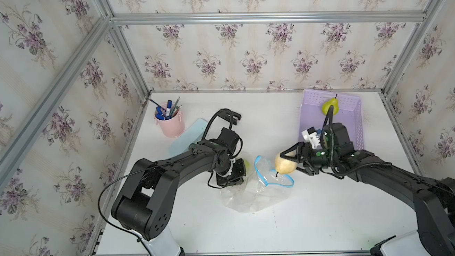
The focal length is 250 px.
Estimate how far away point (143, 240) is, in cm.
51.8
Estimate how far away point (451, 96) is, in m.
0.892
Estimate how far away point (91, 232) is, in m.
0.857
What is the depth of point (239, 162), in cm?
84.2
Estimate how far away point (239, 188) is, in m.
0.830
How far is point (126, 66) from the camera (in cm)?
110.2
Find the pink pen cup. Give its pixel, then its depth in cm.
(173, 126), 102.8 cm
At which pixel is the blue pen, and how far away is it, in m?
(169, 102), 1.017 m
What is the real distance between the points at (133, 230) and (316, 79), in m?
0.990
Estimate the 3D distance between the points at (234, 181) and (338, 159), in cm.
34.0
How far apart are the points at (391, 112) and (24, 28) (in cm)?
135.3
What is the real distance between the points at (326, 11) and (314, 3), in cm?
5.7
